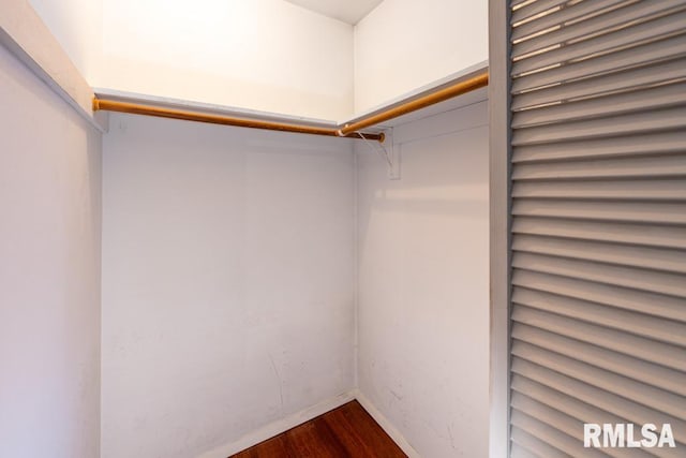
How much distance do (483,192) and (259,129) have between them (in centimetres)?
118

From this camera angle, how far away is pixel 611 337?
20.5 inches

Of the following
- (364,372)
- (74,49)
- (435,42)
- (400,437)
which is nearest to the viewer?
(74,49)

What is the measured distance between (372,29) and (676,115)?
188 centimetres

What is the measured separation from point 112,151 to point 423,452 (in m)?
2.23

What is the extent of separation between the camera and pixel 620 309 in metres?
0.51

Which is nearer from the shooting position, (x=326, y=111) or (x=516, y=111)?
(x=516, y=111)

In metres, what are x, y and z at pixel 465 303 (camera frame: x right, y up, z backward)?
(0.58, -0.35, -1.43)

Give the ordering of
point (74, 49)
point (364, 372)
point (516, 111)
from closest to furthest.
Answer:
1. point (516, 111)
2. point (74, 49)
3. point (364, 372)

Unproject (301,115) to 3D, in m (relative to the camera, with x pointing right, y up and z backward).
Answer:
(-0.26, 0.72, -1.93)

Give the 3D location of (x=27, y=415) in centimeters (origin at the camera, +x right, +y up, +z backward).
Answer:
(-75, -44, -72)

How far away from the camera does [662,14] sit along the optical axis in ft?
1.48

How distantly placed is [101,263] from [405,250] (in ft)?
5.06

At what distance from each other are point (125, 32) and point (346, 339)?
2.17 m

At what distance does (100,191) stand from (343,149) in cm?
137

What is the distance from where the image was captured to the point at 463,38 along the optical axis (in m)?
1.36

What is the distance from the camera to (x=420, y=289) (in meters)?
1.68

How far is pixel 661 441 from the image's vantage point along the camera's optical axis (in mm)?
468

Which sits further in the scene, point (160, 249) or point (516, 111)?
point (160, 249)

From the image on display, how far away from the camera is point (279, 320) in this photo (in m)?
1.94

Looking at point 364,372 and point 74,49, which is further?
point 364,372

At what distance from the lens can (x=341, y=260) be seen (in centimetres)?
216

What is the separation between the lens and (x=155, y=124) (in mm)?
1554
